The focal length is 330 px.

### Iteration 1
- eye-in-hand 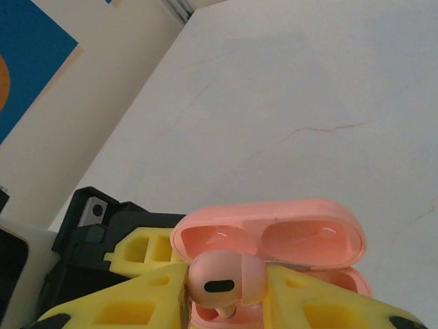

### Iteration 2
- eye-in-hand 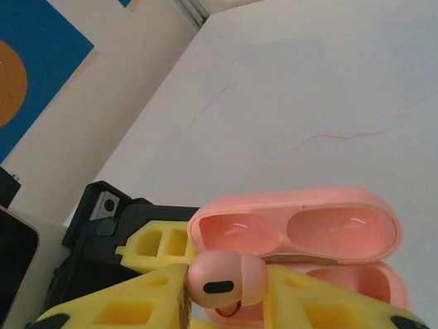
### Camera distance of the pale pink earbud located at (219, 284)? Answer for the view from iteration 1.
Approx. 0.081 meters

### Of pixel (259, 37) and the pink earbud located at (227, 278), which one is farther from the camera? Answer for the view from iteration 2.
Pixel (259, 37)

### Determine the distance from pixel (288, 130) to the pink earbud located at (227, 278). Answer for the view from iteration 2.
Approx. 0.326 meters

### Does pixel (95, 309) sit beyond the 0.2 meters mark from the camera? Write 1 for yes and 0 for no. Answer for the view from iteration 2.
0

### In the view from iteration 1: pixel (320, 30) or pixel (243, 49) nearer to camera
Pixel (320, 30)

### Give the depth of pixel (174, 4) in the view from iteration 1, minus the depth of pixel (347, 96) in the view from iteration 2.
0.392 meters

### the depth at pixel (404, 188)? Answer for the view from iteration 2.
Approx. 0.271 meters

